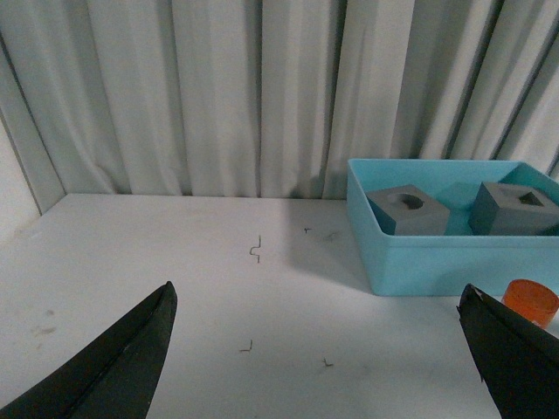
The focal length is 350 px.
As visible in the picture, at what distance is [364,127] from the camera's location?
1.942ft

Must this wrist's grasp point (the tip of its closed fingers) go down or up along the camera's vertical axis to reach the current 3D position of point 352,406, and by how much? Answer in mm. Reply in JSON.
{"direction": "down", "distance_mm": 166}

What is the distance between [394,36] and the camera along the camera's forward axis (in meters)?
0.510

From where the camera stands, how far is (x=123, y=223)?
60.7 cm

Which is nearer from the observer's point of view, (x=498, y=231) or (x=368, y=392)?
(x=368, y=392)

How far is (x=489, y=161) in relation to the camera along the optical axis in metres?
0.609

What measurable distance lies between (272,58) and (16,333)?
19.64 inches

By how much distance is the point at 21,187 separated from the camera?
58.5 cm

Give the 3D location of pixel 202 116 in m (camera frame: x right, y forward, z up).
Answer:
(-0.130, 0.586, 0.165)

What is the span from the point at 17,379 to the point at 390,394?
385 millimetres

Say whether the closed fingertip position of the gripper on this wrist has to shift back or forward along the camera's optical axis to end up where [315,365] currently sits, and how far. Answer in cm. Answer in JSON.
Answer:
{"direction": "forward", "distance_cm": 27.5}

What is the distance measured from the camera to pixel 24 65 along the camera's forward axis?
0.544m

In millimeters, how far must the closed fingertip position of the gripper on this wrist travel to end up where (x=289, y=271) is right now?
411

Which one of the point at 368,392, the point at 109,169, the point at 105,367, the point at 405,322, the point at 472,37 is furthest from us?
the point at 109,169

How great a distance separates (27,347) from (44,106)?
1.302 ft

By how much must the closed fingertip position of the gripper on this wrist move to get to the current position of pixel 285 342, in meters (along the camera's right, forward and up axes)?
(-0.002, 0.300, -0.126)

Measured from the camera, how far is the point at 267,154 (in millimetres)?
633

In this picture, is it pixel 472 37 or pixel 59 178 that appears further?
pixel 59 178

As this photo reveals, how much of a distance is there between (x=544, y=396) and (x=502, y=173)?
656mm

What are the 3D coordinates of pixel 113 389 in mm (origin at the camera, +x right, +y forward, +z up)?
(-33, 70, -35)

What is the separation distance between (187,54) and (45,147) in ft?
1.077

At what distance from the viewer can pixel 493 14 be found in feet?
1.674

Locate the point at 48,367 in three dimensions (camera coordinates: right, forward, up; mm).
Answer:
(-248, 371, -164)

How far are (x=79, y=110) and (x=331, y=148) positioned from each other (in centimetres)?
44.0

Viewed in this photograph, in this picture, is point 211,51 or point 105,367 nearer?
point 105,367

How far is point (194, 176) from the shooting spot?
663 millimetres

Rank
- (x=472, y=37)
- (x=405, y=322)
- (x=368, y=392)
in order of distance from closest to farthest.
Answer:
(x=368, y=392), (x=405, y=322), (x=472, y=37)
